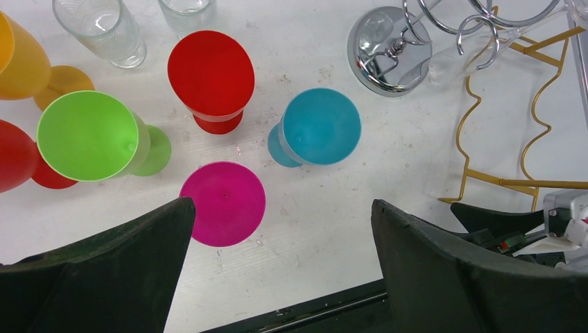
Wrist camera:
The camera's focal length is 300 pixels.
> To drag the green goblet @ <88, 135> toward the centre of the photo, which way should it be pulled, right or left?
right
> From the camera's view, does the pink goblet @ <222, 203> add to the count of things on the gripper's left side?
yes
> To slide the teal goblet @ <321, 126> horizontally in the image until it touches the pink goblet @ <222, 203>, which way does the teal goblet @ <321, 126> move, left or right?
left
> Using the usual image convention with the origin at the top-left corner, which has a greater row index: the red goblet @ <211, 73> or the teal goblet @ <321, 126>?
the teal goblet
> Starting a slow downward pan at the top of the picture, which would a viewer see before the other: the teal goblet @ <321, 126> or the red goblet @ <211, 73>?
the red goblet
